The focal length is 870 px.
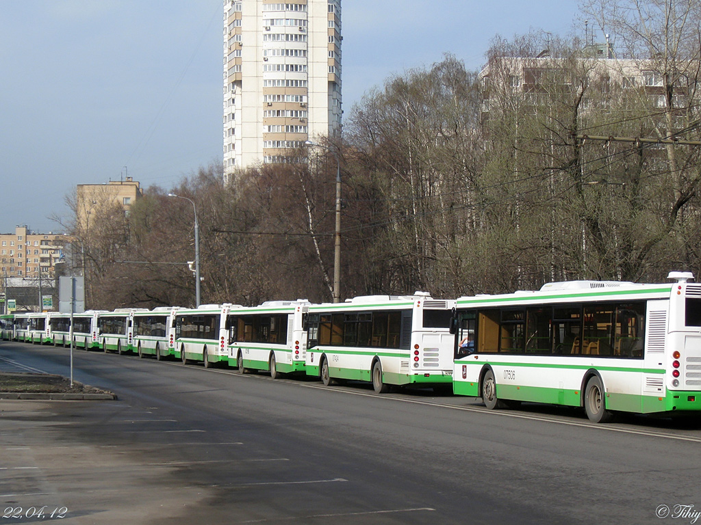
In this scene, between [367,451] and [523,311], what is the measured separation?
8.06m

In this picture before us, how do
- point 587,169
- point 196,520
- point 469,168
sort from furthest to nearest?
point 469,168
point 587,169
point 196,520

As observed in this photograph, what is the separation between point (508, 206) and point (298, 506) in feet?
92.7

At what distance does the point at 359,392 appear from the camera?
2614 cm

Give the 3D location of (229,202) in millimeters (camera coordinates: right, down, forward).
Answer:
(-9613, -4766, 69125)

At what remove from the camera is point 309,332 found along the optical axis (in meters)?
31.0

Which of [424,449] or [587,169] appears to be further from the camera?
[587,169]

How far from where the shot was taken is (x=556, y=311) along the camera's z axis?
1858cm

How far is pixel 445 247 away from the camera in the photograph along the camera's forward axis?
4056 centimetres

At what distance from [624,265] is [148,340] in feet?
100

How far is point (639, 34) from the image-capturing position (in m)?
31.5

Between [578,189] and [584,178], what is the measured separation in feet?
2.55

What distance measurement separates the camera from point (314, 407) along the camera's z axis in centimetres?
2064

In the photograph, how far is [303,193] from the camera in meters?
59.5

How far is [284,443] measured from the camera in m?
13.7

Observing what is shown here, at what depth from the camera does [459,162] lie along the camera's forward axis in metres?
41.8

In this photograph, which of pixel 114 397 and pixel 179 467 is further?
pixel 114 397

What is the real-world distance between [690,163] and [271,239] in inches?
1386

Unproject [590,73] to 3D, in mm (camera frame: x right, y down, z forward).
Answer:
(9588, -7564, 34719)

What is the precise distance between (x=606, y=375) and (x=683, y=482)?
716 cm

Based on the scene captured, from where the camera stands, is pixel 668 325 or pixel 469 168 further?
pixel 469 168

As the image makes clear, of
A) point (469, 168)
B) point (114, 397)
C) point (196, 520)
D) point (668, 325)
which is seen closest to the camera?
point (196, 520)

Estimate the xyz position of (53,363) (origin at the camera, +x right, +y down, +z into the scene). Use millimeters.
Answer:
(-14571, 4947, 42562)
